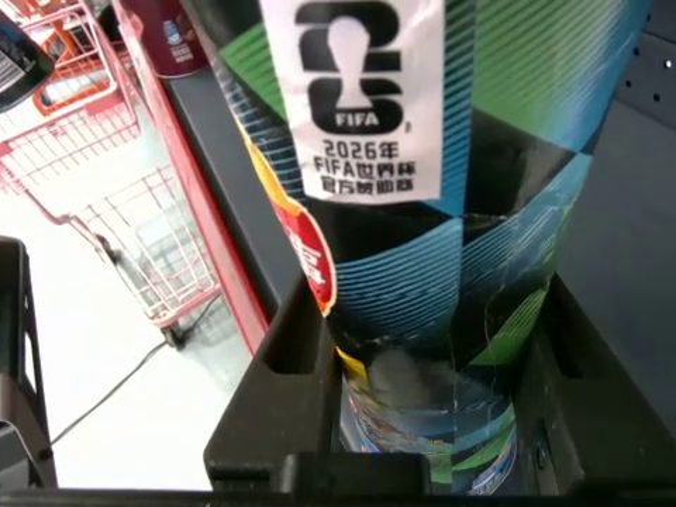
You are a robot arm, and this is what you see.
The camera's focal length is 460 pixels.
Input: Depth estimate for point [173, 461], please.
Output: 1.23 m
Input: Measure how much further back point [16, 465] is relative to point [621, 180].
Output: 0.15 m
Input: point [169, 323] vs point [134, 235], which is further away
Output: Point [134, 235]
